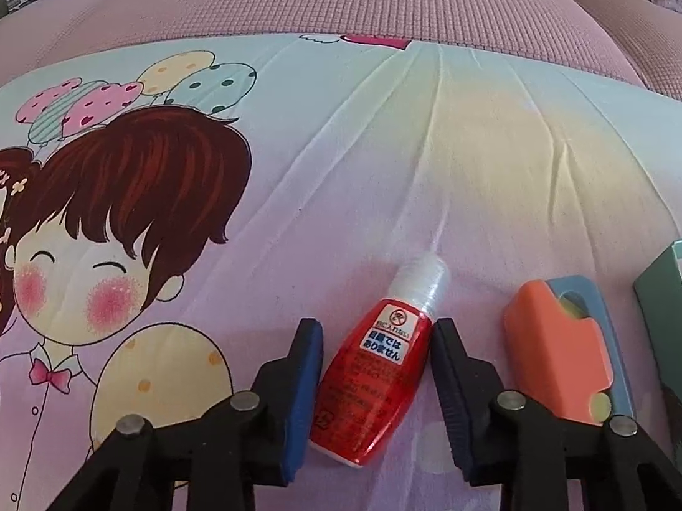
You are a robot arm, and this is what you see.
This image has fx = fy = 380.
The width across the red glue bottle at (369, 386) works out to 1 inch.
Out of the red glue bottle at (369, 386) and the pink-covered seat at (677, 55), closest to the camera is the red glue bottle.
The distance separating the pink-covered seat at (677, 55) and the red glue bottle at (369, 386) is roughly 21 inches.
